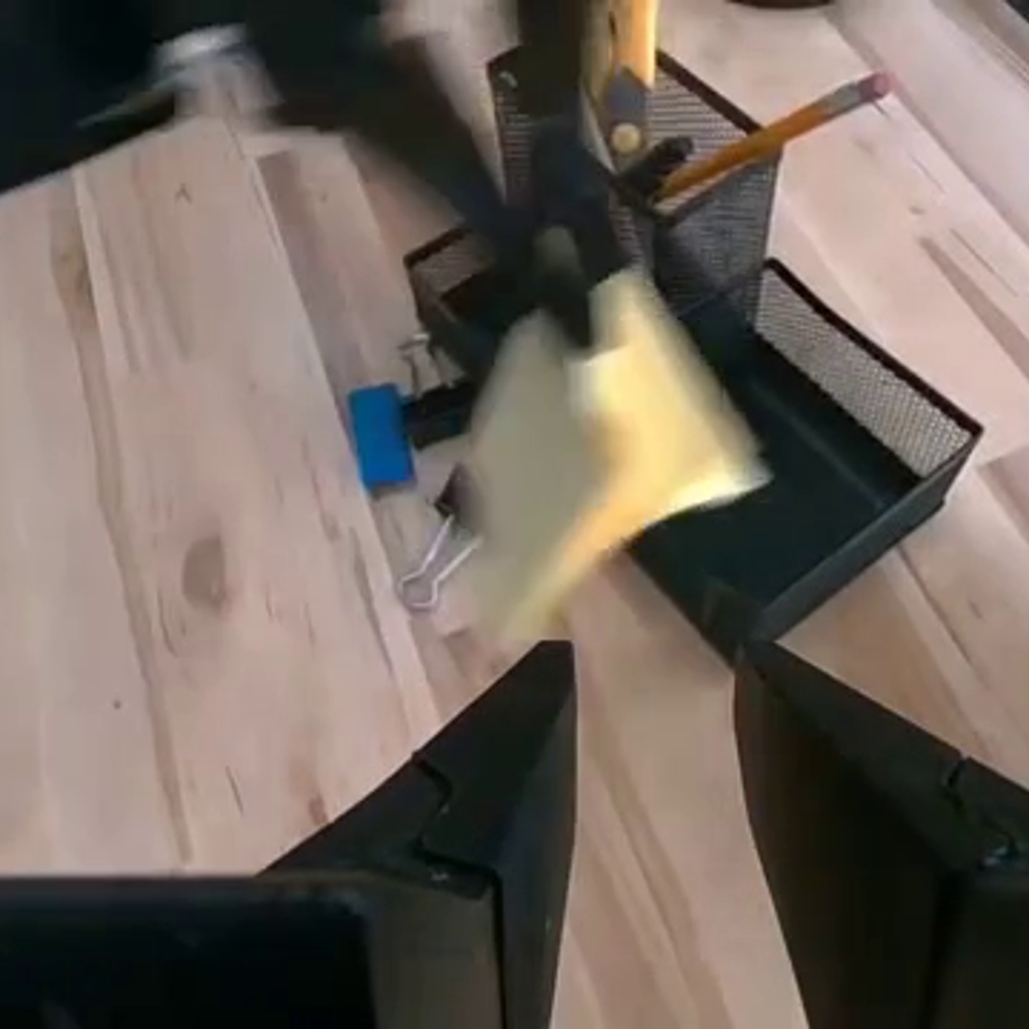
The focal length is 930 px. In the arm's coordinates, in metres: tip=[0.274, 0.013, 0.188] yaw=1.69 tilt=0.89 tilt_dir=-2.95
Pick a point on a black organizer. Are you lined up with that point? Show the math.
Black organizer: at (796, 430)
Going straight down, the gripper lands at: (668, 911)
Gap right in the picture ≈ 0.058 m
Gap up in the picture ≈ 0.173 m
Picture right, in the arm's axes = (cos(yaw), sin(yaw)) = (cos(1.69), sin(1.69)) = (-0.119, 0.993)
Picture up, in the arm's axes = (-sin(yaw), cos(yaw)) = (-0.993, -0.119)
Move = gap right × picture right + gap up × picture up = 0.058 × (-0.119, 0.993) + 0.173 × (-0.993, -0.119) = (-0.179, 0.037) m
Goal = tip + move = (0.274, 0.013) + (-0.179, 0.037) = (0.095, 0.050) m
Length of the move = √((-0.179)² + 0.037²) = 0.183 m
Lined up (within 0.02 m)? 0.183 ≥ 0.02, so no
